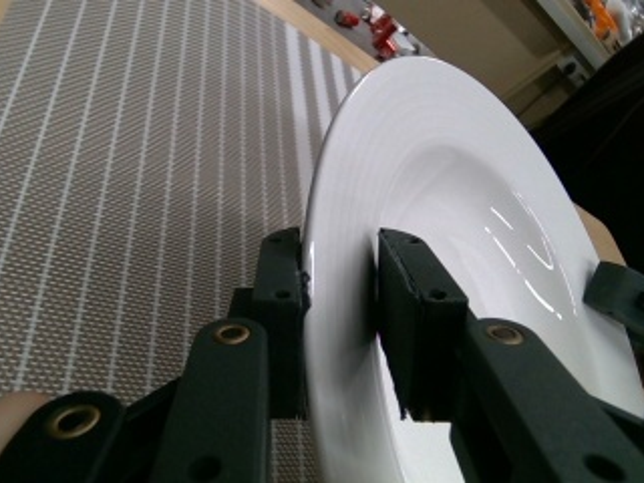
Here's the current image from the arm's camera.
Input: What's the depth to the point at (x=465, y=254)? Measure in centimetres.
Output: 19 cm.
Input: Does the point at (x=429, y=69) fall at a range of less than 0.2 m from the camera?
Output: Yes.
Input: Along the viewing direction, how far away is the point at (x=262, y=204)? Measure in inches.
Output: 9 in.
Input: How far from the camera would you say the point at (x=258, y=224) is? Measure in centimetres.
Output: 21 cm.
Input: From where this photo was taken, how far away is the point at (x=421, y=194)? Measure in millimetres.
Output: 173 mm.
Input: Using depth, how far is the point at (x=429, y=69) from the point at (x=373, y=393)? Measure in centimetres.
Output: 13 cm.
